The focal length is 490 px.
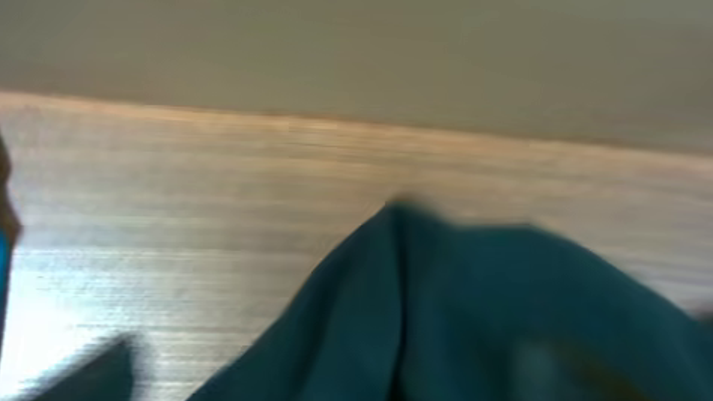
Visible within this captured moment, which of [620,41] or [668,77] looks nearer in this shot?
[620,41]

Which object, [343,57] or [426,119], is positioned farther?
[426,119]

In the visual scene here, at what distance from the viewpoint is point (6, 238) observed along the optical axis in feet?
0.90

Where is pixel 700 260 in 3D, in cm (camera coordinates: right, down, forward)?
(22.7, 4.0, 33.0)

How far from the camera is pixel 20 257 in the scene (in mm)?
273

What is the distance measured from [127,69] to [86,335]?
6.12 inches

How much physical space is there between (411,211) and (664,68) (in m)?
0.16

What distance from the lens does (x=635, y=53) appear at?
26.0cm

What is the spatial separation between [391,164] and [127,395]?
0.25 meters

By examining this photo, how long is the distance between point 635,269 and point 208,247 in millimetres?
271

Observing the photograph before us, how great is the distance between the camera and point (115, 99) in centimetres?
31.7

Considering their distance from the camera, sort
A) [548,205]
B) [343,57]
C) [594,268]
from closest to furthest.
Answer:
[343,57]
[594,268]
[548,205]

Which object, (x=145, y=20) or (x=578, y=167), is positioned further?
(x=578, y=167)

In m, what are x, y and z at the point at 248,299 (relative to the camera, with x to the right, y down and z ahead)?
(-0.062, 0.057, 0.281)

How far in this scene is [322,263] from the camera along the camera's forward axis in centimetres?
29.1

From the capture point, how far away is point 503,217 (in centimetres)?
32.4

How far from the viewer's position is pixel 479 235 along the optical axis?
1.015 feet

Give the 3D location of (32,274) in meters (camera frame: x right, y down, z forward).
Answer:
(-0.185, 0.042, 0.270)

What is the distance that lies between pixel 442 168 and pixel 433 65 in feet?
0.27

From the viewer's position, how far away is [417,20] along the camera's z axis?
0.24 meters

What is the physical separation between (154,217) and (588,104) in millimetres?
278

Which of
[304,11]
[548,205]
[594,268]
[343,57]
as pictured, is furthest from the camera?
[548,205]

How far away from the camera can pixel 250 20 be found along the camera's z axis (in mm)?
243
